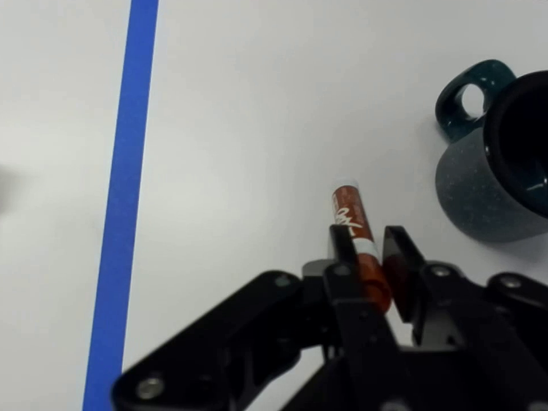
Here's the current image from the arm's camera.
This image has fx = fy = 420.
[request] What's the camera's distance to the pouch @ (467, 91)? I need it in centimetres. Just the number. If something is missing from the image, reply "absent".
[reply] absent
[request] Find the distance between the mug @ (483, 196) and the camera. I need it in centimetres. Just the number. If something is missing from the image, reply "absent".
[reply] 27.0
[request] Tell me the distance between the camera and the spot at pixel (84, 99). I need it in centimetres. Just the number.
[reply] 35.0
